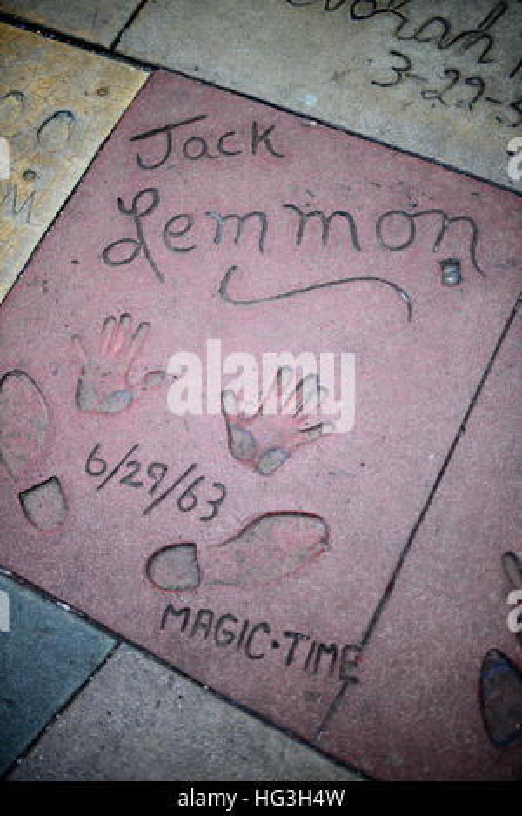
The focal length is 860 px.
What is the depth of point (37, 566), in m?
1.381
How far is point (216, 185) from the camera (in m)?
1.519
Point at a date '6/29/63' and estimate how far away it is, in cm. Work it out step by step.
Pixel: (159, 482)
Endpoints: (86, 461), (221, 501)
Apparent size = sqrt((221 - 86)^2 + (501 - 461)^2) = 141 px
Physical size: about 22.8 cm
Depth = focal length * physical size / apparent size = 860 * 22.8 / 141 = 139.1 cm
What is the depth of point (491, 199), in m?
1.448
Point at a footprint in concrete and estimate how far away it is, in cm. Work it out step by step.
Pixel: (242, 554)
Endpoints: (148, 578), (327, 535)
Apparent size = sqrt((327 - 148)^2 + (578 - 535)^2) = 184 px
Physical size: about 28.8 cm
Depth = focal length * physical size / apparent size = 860 * 28.8 / 184 = 134.6 cm
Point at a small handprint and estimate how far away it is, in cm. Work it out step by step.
Pixel: (279, 425)
Endpoints: (230, 451), (326, 390)
Apparent size = sqrt((326 - 230)^2 + (451 - 390)^2) = 114 px
Physical size: about 18.3 cm
Depth = focal length * physical size / apparent size = 860 * 18.3 / 114 = 138.1 cm
